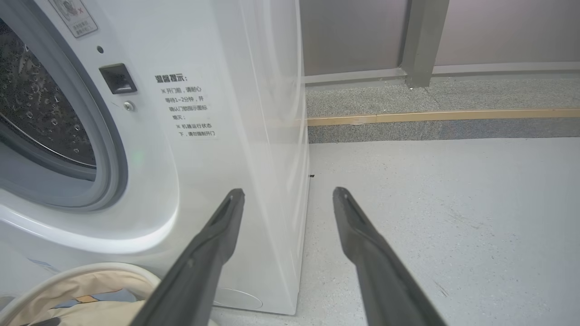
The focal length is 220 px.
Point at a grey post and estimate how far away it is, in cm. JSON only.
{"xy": [427, 15], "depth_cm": 82.1}
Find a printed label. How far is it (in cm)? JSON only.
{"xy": [85, 21], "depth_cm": 14.7}
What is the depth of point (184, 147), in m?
0.185
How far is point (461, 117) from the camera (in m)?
0.797
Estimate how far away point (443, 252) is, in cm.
52.0
